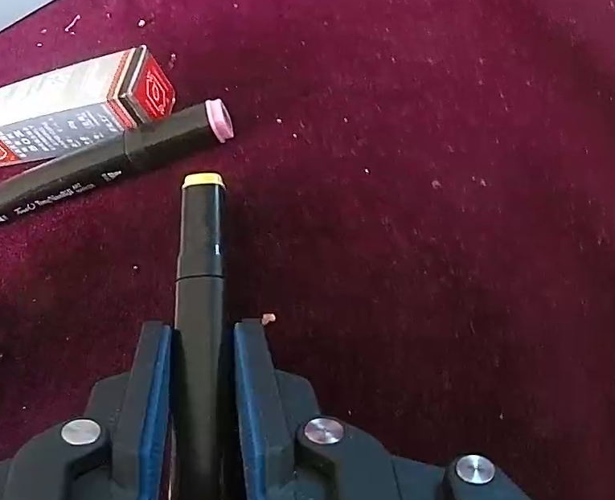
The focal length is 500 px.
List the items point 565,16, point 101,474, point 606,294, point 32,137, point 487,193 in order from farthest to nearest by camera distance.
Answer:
point 32,137
point 565,16
point 487,193
point 606,294
point 101,474

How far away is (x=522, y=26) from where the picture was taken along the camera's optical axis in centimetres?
15.8

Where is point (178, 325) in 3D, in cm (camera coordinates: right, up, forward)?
(-3.0, -1.8, 11.5)

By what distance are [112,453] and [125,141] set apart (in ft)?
0.40

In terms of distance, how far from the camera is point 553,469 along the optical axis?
0.10 metres

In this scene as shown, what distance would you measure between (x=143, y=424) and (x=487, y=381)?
0.08 m

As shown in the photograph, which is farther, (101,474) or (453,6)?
(453,6)

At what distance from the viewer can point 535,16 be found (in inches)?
6.25

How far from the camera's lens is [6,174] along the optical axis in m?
0.19

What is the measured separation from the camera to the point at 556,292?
4.52 inches

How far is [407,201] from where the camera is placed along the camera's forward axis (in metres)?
0.14

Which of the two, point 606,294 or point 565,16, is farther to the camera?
point 565,16

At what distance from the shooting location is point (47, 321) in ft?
0.48

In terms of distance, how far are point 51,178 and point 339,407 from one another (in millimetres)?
131

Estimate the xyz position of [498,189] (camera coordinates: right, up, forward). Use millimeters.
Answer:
(55, 16, 133)

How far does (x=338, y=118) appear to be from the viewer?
0.16m

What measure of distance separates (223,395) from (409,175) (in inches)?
3.16

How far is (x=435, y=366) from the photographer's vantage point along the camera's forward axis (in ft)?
0.38

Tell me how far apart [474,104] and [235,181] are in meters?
0.08

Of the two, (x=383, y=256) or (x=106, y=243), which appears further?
(x=106, y=243)

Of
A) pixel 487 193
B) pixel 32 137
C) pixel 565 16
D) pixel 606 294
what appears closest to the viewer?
pixel 606 294

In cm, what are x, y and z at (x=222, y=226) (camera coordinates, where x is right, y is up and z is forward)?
(-2.4, 0.7, 13.5)

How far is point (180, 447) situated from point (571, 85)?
156 millimetres
